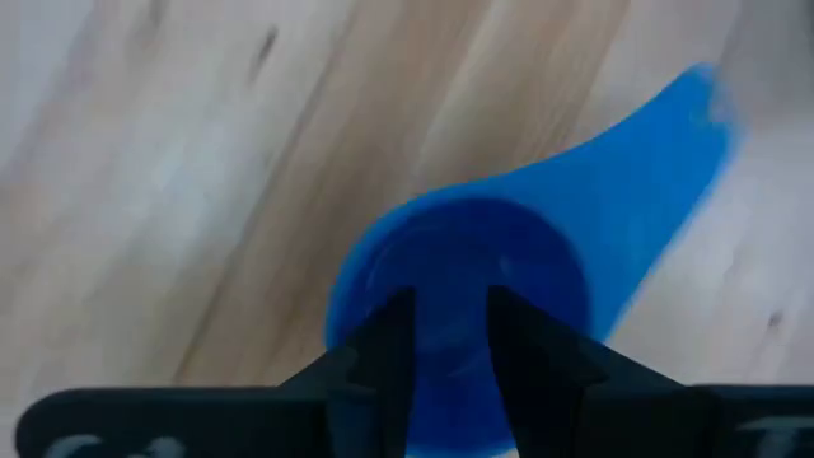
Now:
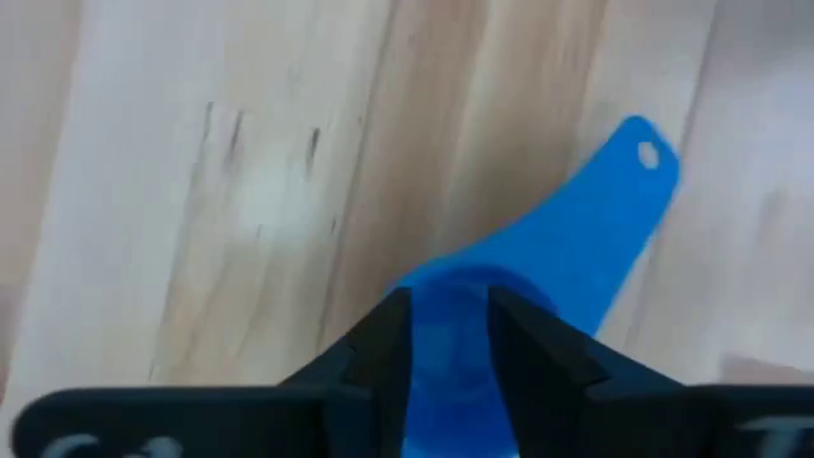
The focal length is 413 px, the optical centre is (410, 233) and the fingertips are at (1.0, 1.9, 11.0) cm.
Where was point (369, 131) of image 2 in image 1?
[341, 55]
